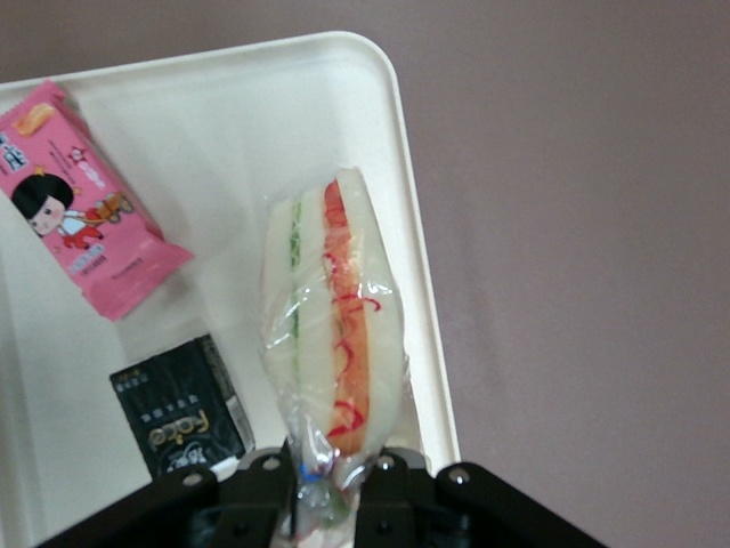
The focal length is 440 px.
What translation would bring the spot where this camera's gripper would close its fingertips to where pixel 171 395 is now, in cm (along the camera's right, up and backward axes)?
(-9.6, -1.1, -7.7)

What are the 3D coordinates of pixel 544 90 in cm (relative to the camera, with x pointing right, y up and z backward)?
(10.8, 11.4, -27.0)

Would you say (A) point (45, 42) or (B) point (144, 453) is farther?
(A) point (45, 42)

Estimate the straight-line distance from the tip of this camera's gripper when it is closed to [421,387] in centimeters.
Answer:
12.0

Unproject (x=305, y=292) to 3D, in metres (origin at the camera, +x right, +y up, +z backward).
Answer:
(-0.021, -0.006, -0.141)

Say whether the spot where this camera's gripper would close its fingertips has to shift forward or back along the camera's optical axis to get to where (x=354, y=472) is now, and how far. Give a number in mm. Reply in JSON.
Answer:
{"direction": "back", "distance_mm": 32}

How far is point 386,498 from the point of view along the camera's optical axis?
3.70 inches

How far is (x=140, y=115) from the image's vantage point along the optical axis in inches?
10.30

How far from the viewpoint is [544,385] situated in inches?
10.63

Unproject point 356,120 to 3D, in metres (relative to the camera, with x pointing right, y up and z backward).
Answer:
(-0.008, 0.093, -0.266)

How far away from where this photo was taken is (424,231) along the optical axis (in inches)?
10.54

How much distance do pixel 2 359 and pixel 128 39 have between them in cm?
20.5

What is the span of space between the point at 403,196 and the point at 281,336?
0.496ft

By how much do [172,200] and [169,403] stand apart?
117 mm

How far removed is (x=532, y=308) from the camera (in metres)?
0.270

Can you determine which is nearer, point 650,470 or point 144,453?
point 144,453

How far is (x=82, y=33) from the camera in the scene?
0.861 feet

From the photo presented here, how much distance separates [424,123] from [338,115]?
53mm

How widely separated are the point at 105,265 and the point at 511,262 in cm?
22.8

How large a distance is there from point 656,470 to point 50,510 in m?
0.370

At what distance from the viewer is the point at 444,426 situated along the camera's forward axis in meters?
0.267

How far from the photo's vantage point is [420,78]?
0.879 ft

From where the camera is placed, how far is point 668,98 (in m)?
0.273

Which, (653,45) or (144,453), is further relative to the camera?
(653,45)

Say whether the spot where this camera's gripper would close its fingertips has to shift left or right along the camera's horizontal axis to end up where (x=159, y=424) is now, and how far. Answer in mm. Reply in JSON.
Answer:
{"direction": "left", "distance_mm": 102}
